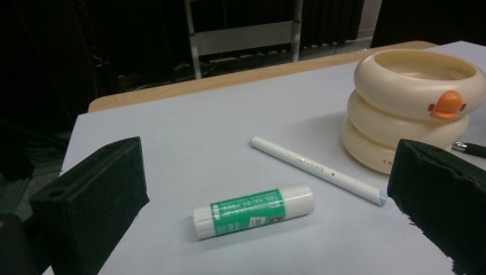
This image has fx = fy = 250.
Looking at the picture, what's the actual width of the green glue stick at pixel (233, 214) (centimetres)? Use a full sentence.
To grasp the green glue stick at pixel (233, 214), the gripper must open about 2.4 centimetres.
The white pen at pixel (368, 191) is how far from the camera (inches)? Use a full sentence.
The distance from the camera to the white pen at pixel (368, 191) is 8.6 inches.
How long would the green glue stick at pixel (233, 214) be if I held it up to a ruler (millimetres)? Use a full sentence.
The actual length of the green glue stick at pixel (233, 214) is close to 95 millimetres.
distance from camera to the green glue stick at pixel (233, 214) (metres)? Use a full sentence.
Looking through the camera, the green glue stick at pixel (233, 214) is about 0.190 metres away.
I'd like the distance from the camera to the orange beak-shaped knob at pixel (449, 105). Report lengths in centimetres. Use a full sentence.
The camera sees the orange beak-shaped knob at pixel (449, 105) at a depth of 18.3 centimetres.
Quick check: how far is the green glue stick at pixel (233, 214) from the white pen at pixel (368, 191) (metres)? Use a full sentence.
The distance separating the green glue stick at pixel (233, 214) and the white pen at pixel (368, 191) is roughly 0.121 metres.
